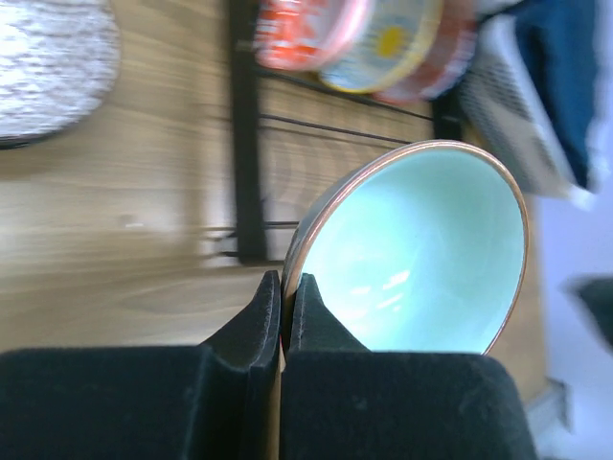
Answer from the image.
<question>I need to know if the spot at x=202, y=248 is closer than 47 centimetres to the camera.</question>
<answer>yes</answer>
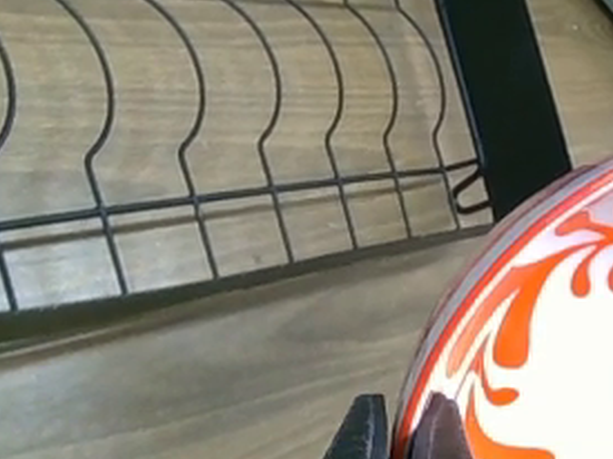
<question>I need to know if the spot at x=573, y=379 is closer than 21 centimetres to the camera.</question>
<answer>yes</answer>
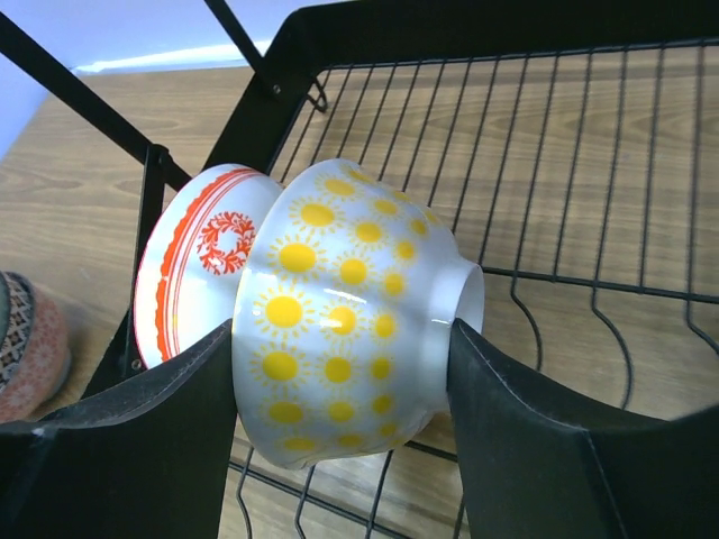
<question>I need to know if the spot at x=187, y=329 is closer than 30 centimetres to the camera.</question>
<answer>yes</answer>
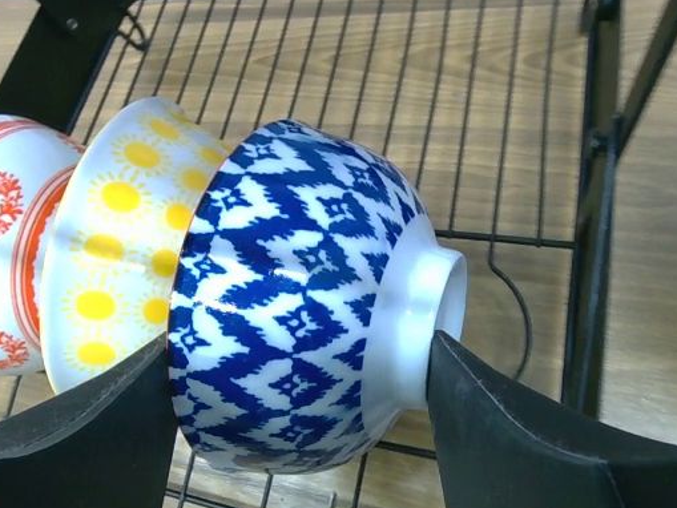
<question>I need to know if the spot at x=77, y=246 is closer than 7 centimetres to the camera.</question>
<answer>no</answer>
